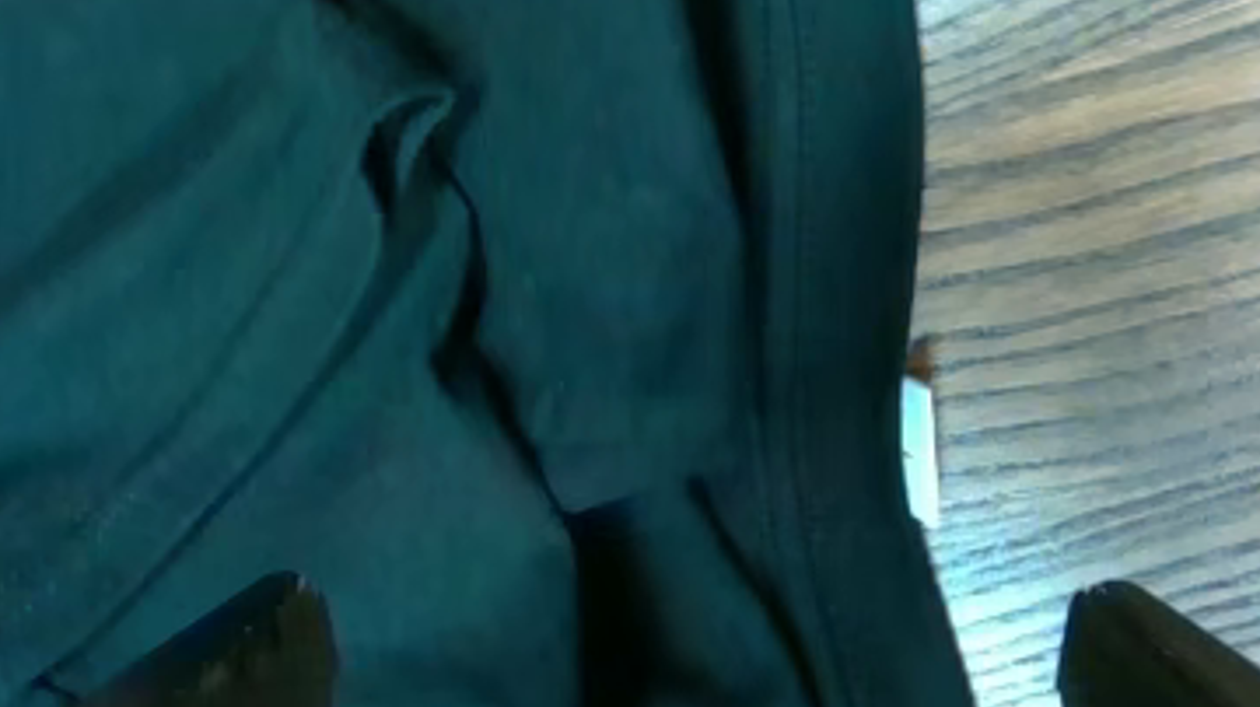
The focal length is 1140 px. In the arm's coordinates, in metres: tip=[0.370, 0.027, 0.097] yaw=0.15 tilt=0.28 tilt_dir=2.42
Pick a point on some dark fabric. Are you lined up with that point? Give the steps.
Dark fabric: at (334, 250)
Going straight down, the gripper lands at: (802, 317)
Offset right in the image ≈ -0.079 m
Offset up in the image ≈ 0.009 m
Image right, in the arm's axes = (cos(yaw), sin(yaw)) = (cos(0.15), sin(0.15)) = (0.989, 0.149)
Image up, in the arm's axes = (-sin(yaw), cos(yaw)) = (-0.149, 0.989)
Move = offset right * image right + offset up * image up = -0.079 * (0.989, 0.149) + 0.009 * (-0.149, 0.989) = (-0.079, -0.003) m
Goal = tip + move = (0.370, 0.027) + (-0.079, -0.003) = (0.291, 0.024) m
Distance to move = sqrt((-0.079)^2 + (-0.003)^2) = 0.079 m
Lined up (within 0.02 m)? 0.079 >= 0.02, so no
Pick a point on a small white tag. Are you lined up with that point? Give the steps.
Small white tag: at (918, 404)
Going straight down, the gripper lands at: (802, 317)
Offset right in the image ≈ 0.019 m
Offset up in the image ≈ -0.017 m
Image right, in the arm's axes = (cos(yaw), sin(yaw)) = (cos(0.15), sin(0.15)) = (0.989, 0.149)
Image up, in the arm's axes = (-sin(yaw), cos(yaw)) = (-0.149, 0.989)
Move = offset right * image right + offset up * image up = 0.019 * (0.989, 0.149) + (-0.017) * (-0.149, 0.989) = (0.021, -0.014) m
Goal = tip + move = (0.370, 0.027) + (0.021, -0.014) = (0.391, 0.013) m
Distance to move = sqrt(0.021^2 + (-0.014)^2) = 0.025 m
Lined up (within 0.02 m)? 0.025 >= 0.02, so no
